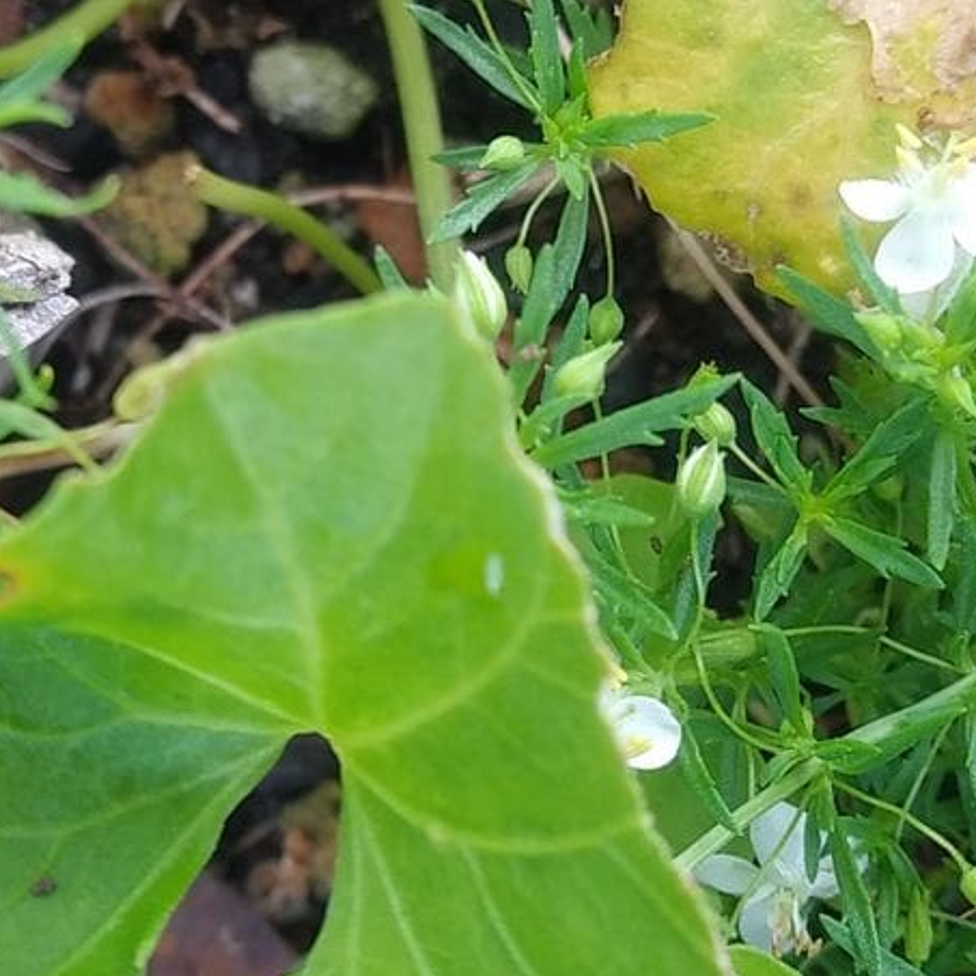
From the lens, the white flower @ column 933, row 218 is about 188 mm away.
